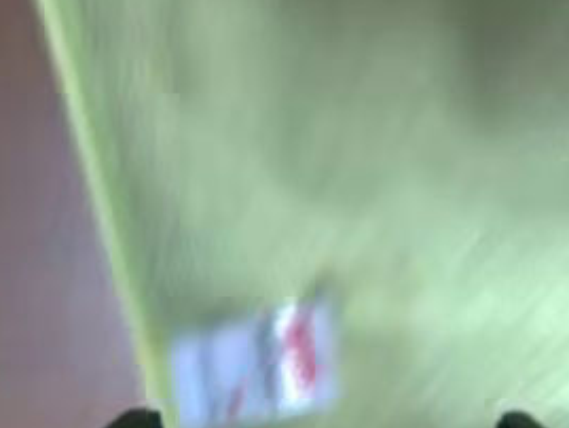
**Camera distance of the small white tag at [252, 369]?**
Somewhere near 15.6 centimeters.

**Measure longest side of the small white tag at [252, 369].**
It's 4.1 centimeters long.

